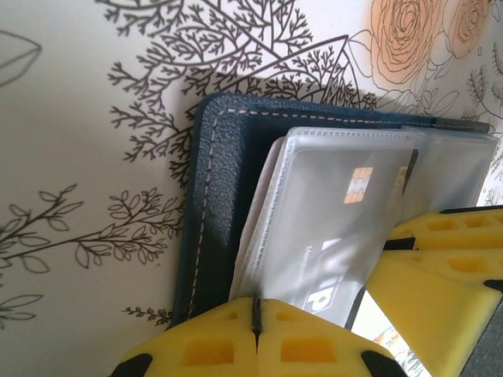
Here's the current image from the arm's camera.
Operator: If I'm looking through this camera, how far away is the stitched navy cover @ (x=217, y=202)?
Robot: About 77 millimeters
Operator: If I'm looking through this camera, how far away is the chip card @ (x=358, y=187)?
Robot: About 98 millimeters
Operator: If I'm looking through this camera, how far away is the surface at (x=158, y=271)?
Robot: About 77 millimeters
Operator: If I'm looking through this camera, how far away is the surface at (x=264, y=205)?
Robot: About 80 millimeters
